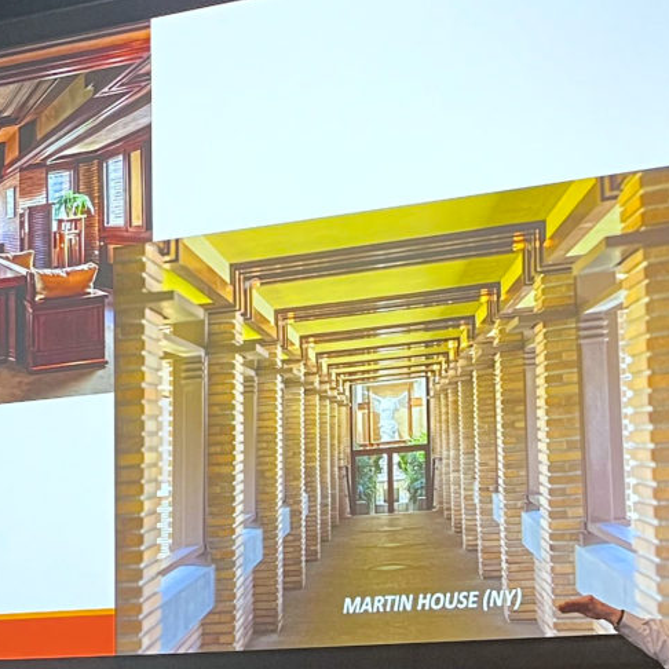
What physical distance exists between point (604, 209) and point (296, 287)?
1.04m

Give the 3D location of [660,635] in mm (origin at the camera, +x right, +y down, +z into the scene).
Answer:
(840, 776, 4162)

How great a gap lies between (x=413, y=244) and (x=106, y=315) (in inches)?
43.7

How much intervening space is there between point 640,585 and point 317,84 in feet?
6.31

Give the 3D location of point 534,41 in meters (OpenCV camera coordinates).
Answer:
(0.61, -0.89, 5.03)

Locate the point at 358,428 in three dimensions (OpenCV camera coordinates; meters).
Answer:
(0.08, 0.30, 5.23)

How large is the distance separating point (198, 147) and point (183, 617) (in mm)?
1550

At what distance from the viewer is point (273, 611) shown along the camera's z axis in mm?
5182

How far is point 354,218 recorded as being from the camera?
5209 mm

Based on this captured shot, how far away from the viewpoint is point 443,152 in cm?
510

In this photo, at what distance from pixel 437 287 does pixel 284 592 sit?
1091 millimetres

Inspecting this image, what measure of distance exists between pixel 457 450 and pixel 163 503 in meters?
1.00

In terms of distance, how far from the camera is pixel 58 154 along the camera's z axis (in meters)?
5.71

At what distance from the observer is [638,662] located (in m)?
4.68

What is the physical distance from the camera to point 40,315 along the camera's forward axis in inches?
222

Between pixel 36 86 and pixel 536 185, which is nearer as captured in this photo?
pixel 536 185

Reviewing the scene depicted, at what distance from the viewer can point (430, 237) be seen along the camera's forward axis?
201 inches

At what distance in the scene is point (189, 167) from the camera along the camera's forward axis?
5492 millimetres

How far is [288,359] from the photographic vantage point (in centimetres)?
528
